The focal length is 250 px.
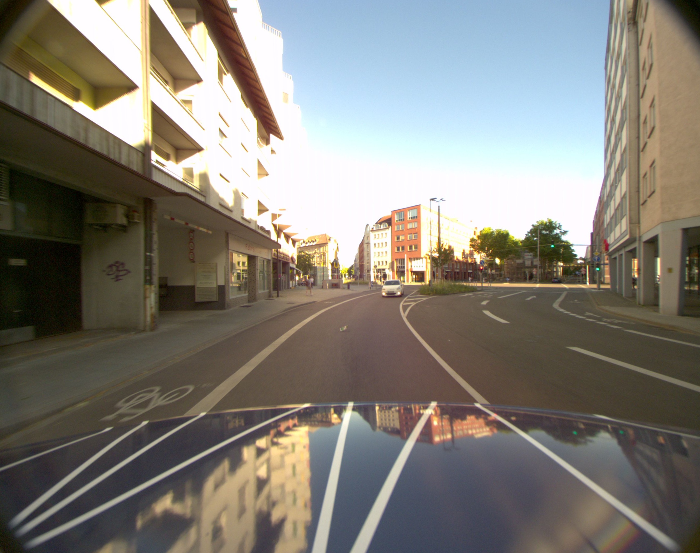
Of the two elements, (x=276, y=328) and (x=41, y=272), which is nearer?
(x=41, y=272)

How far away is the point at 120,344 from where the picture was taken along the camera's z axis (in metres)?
6.12

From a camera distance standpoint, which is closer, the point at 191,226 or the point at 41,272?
the point at 41,272

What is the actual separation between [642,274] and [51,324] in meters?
23.9

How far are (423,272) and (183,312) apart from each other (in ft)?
247

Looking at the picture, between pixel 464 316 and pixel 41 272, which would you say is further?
pixel 464 316

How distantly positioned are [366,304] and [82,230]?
13.1 metres

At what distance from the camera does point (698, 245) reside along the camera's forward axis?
14850mm

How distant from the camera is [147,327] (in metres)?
6.88

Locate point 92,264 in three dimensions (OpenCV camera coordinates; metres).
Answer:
(-6.96, -0.41, 6.62)

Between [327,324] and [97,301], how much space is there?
6.60 metres

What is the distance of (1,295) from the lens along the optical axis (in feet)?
16.6

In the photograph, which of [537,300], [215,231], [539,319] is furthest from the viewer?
[537,300]

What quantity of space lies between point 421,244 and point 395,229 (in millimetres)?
10157

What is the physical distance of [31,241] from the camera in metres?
5.53

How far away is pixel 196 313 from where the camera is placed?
37.8 feet

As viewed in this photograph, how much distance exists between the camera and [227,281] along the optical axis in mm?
11892

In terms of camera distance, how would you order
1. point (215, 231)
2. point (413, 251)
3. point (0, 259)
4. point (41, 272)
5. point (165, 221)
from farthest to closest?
point (413, 251)
point (215, 231)
point (165, 221)
point (41, 272)
point (0, 259)

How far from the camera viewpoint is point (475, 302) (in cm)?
1624

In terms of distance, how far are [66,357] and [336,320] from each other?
23.9 ft

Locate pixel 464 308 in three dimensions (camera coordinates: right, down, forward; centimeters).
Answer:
(617, 160, 1348)

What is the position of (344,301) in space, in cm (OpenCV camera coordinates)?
(-56, 170, 1884)

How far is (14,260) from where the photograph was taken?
206 inches
